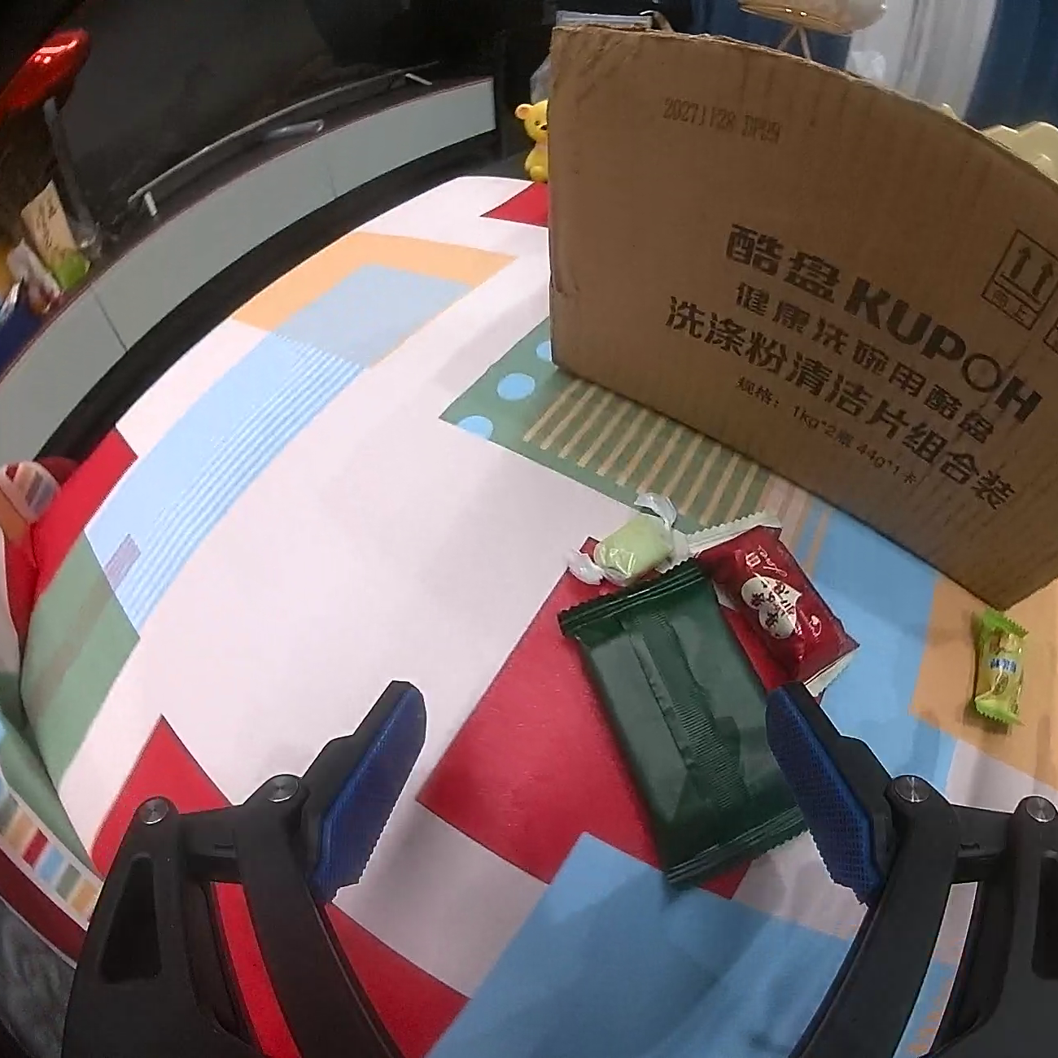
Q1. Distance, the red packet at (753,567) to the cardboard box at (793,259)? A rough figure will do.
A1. 9 centimetres

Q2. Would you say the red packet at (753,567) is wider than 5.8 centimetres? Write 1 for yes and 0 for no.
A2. 0

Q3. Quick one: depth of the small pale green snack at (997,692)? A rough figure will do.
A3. 14 centimetres

